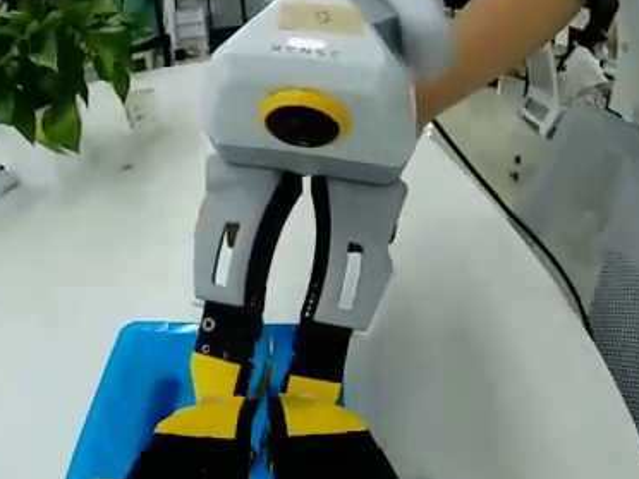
please estimate depth for the potted plant seen at column 28, row 71
[centimetres] No need to be exact. Answer: 30 cm.
Range to the point at column 103, row 464 in centimetres? No need to be exact. Answer: 13 cm.
Does the point at column 495, row 464 appear closer to the camera than the point at column 536, row 93 in this picture? Write 1 for yes and 0 for no. Answer: 1
How far does the camera sit from the point at column 418, row 196 in centimetres? No need to be exact. Answer: 42 cm.
Which lies at the greater depth: the point at column 57, row 285 or the point at column 67, row 78? Answer: The point at column 67, row 78.
So is the point at column 88, row 205 further from the camera than 20 cm, would you say? Write 1 for yes and 0 for no. Answer: 1
